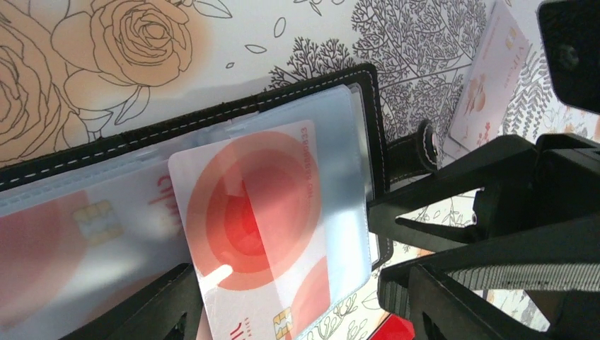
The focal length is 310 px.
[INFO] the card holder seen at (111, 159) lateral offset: left by 2.2 inches
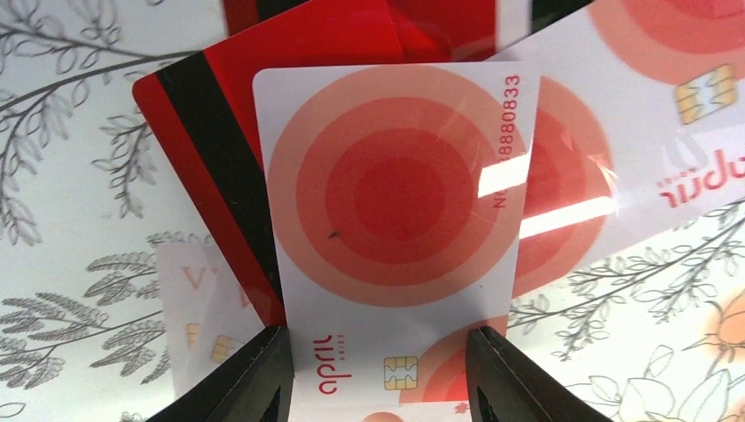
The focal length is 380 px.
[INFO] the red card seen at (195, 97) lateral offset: left by 1.5 inches
